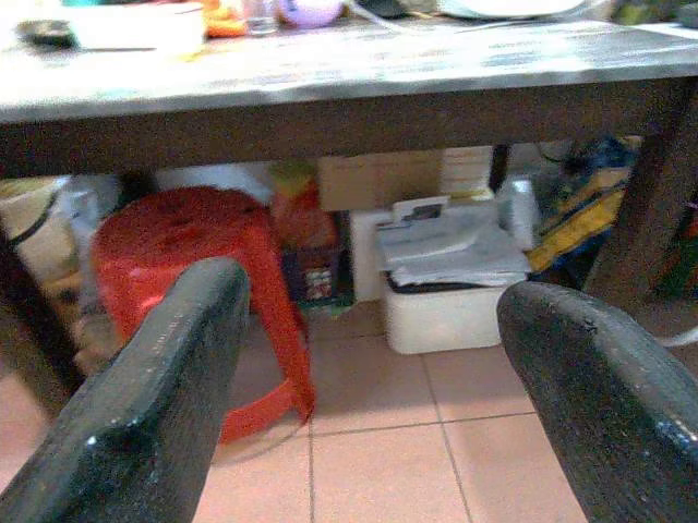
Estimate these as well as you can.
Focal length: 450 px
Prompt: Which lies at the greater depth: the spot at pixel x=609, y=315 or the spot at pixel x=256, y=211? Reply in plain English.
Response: The spot at pixel x=256, y=211 is further away.

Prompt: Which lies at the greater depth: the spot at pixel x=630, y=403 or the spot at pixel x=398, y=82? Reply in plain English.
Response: The spot at pixel x=398, y=82 is further away.

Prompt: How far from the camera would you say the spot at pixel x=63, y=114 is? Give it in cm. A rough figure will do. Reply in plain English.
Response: 48 cm, roughly.

